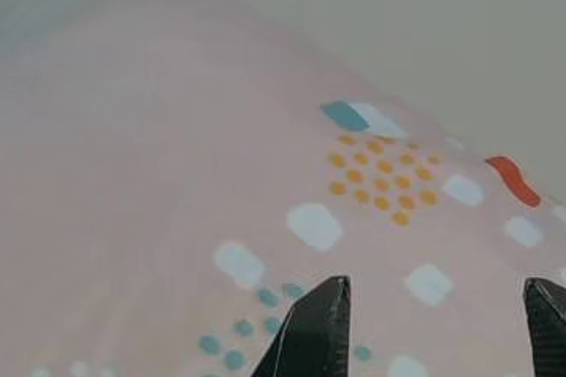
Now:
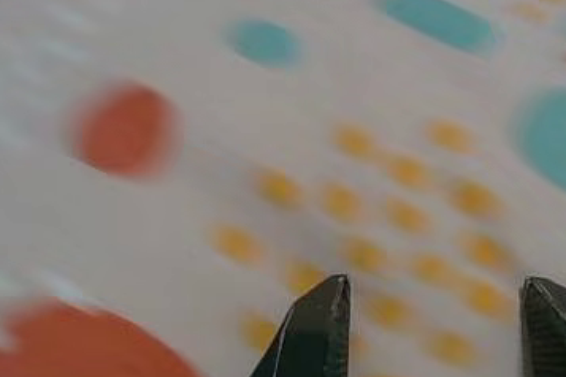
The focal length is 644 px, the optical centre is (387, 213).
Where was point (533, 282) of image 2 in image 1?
on the gripper
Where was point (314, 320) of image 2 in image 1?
on the gripper
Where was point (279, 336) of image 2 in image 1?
on the gripper
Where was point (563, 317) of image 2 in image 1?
on the gripper
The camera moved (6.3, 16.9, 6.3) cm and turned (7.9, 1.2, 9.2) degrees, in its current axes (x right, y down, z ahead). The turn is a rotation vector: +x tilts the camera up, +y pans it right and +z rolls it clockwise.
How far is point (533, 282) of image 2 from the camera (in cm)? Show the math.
In image 1: it moves with the camera, so can't triangulate
Depth by eye ≈ 10.6 cm
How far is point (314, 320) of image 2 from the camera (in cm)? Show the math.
In image 1: it moves with the camera, so can't triangulate
Depth by eye ≈ 8.7 cm
